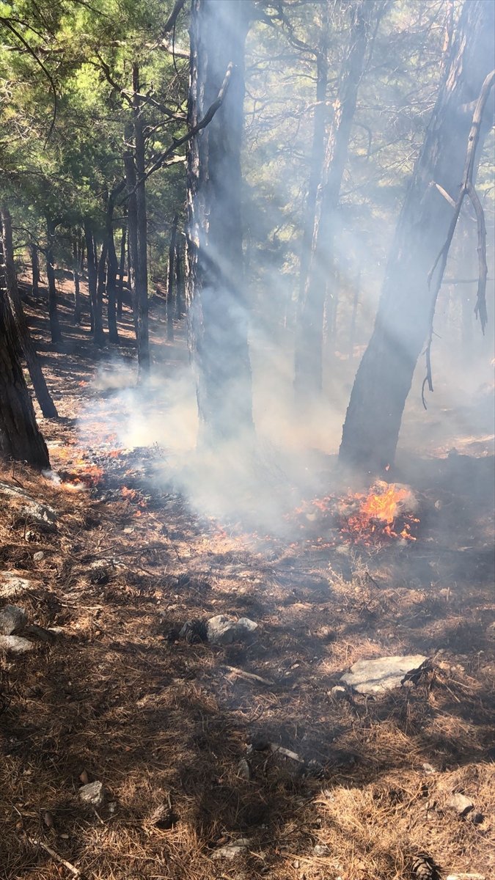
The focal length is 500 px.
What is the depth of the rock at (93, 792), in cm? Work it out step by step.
Edges: (95, 780), (95, 808)
Actual size: about 13.4 cm
Apparent size = 808 - 780 = 28 px
Distance from the camera = focal length * actual size / apparent size = 500 * 13.4 / 28 = 239.3 cm
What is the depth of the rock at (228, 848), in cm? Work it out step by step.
Edges: (213, 858), (247, 838)
Actual size: about 18.4 cm
Apparent size = sqrt((247 - 213)^2 + (858 - 838)^2) = 39 px
Distance from the camera = focal length * actual size / apparent size = 500 * 18.4 / 39 = 235.9 cm
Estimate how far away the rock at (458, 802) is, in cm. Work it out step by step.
Edges: (449, 795), (469, 812)
Actual size: about 14.0 cm
Apparent size = sqrt((469 - 449)^2 + (812 - 795)^2) = 26 px
Distance from the camera = focal length * actual size / apparent size = 500 * 14.0 / 26 = 269.2 cm
